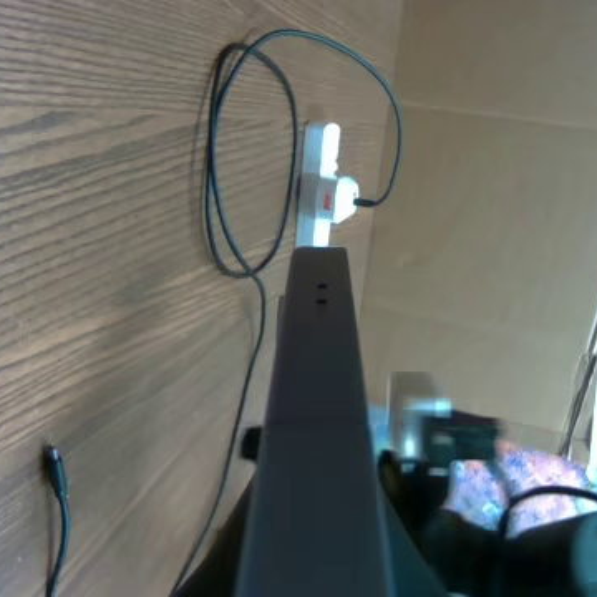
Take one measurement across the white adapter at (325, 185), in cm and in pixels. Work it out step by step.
Physical size ≈ 6.4 cm
Opposite edges: (301, 183), (357, 188)
Apparent size = √((357 - 301)² + (188 - 183)²) = 56 px
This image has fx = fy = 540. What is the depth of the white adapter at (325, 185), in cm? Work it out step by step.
Depth = focal length × physical size / apparent size = 540 × 6.4 / 56 = 61.7 cm
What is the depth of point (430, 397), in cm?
29.2
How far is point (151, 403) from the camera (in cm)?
41.7
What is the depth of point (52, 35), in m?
0.261
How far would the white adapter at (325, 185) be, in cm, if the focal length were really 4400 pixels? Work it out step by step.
Depth = focal length × physical size / apparent size = 4400 × 6.4 / 56 = 502.9 cm
